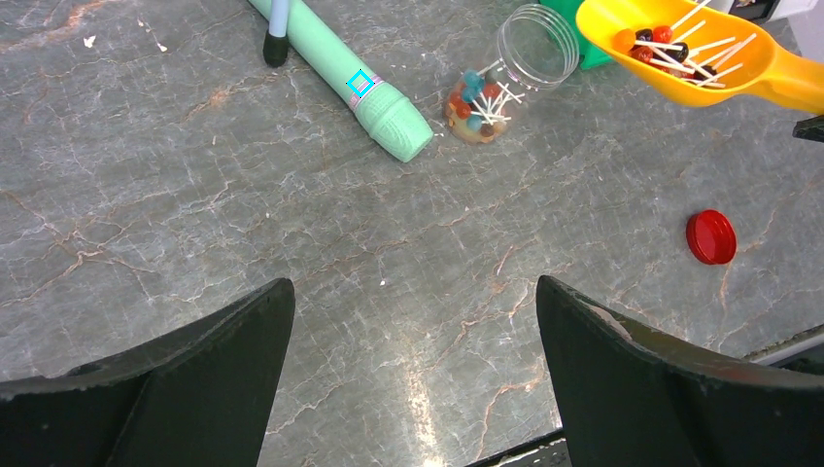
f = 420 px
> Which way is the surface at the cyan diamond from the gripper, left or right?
Left.
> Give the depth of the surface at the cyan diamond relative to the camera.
~13 inches.
